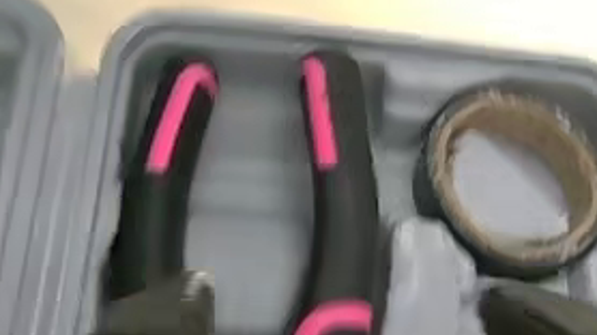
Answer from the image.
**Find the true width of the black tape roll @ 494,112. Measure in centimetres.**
4.3 centimeters

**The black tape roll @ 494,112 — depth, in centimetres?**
18.7 centimeters

